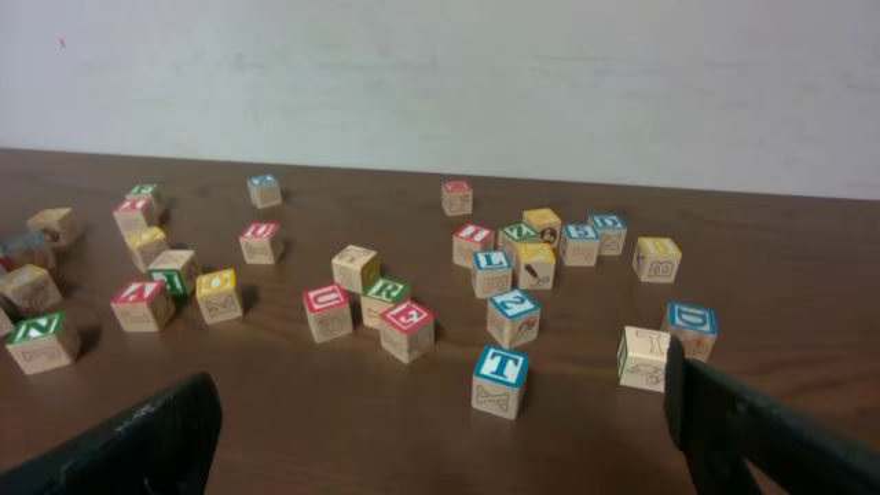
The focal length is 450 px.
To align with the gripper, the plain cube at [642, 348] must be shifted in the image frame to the left.
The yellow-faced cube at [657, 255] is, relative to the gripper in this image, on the right.
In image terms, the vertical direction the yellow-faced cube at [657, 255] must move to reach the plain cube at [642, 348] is down.
